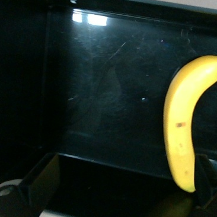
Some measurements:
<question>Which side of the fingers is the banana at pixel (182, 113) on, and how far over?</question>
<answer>Estimate: 5.9 cm right.</answer>
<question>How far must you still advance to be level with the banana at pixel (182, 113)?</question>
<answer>That'd be 11.0 cm.</answer>
